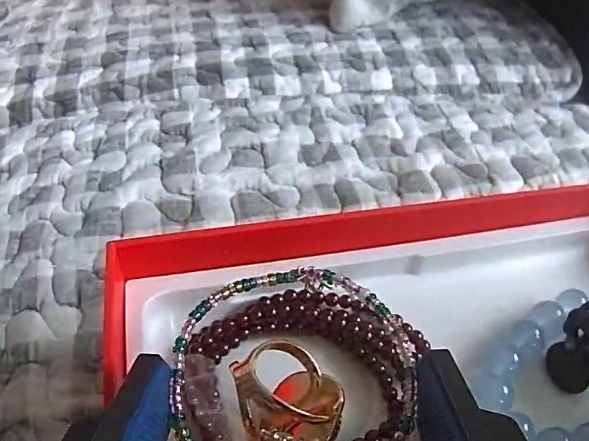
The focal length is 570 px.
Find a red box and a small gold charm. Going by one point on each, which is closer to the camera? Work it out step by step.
Red box: at (264, 243), depth ≈ 15.7 cm
Small gold charm: at (298, 416), depth ≈ 12.0 cm
Comparison: 12.0 < 15.7
Answer: small gold charm
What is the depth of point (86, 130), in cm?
28.4
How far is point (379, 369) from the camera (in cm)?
14.4
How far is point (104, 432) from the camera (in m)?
0.088
